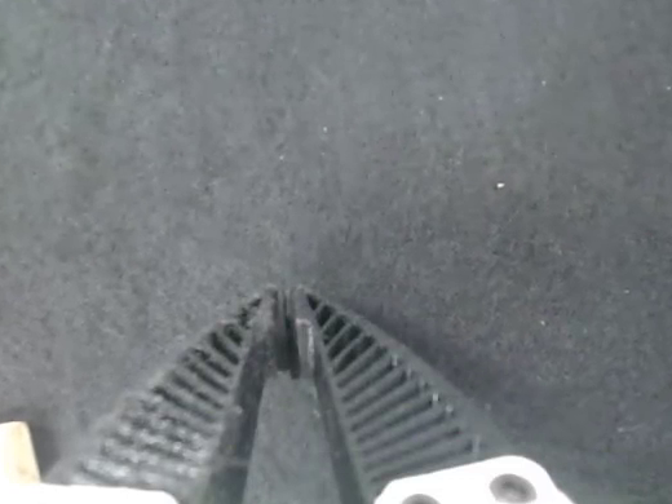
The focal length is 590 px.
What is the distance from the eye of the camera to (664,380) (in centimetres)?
13.3

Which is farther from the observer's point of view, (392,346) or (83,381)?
(83,381)

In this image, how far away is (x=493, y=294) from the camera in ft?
0.438

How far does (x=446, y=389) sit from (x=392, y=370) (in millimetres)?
11

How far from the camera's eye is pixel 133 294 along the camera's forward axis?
0.452 feet

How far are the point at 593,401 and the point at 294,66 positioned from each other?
101 millimetres

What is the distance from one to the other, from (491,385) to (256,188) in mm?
70

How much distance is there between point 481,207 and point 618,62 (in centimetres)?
4.4

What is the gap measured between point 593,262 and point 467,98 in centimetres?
4.6

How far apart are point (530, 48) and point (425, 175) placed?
0.121 feet

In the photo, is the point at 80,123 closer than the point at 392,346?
No

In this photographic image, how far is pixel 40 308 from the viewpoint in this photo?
0.139m

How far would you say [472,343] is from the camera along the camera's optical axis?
0.134 m

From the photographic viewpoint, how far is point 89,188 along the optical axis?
0.450ft

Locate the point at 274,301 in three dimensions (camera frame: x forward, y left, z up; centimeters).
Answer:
(12.5, 1.3, -1.1)

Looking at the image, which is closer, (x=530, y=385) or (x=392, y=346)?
(x=392, y=346)

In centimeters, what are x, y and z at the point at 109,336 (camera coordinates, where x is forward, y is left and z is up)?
(13.9, 5.3, -2.0)

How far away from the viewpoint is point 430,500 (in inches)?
3.04

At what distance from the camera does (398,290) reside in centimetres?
13.5

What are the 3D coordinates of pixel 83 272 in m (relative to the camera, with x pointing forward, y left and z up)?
(0.138, 0.059, -0.005)

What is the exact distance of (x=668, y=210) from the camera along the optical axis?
5.15 inches
